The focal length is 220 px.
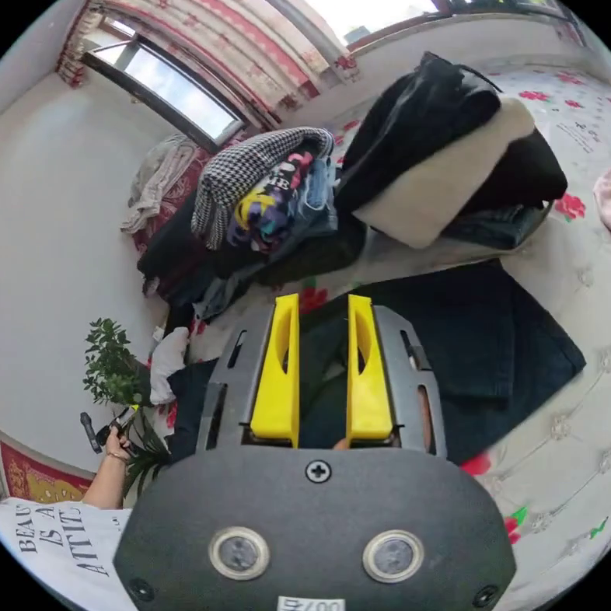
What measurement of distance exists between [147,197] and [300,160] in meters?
1.01

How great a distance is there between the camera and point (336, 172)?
0.50m

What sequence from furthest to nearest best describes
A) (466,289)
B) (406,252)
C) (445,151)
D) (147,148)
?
(147,148) > (406,252) > (466,289) > (445,151)

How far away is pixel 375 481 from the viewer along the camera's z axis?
40 mm

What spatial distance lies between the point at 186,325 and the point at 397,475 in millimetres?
1206

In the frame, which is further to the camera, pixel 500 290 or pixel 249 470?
pixel 500 290

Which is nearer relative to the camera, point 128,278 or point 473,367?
point 473,367

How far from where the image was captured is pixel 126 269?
1.17 m

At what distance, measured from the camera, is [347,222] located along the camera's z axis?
0.48 m

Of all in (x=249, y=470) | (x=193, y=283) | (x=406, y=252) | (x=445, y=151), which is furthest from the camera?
(x=193, y=283)

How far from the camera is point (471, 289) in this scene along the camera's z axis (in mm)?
310

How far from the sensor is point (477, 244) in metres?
0.32

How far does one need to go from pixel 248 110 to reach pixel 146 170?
80.3 cm

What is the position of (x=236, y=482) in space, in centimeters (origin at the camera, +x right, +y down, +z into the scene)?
(-1.7, 4.3, 4.1)

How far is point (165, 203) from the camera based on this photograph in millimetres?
1032

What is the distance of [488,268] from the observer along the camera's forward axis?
0.30 m

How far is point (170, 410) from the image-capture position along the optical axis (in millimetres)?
799

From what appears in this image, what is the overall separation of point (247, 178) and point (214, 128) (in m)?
1.38

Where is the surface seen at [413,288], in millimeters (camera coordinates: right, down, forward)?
(206, -33, 382)

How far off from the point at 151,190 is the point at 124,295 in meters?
0.68

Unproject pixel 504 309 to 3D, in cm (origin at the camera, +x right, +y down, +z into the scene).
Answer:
(31.8, 0.8, 26.1)

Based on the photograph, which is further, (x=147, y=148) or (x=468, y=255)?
(x=147, y=148)

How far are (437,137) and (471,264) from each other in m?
0.23
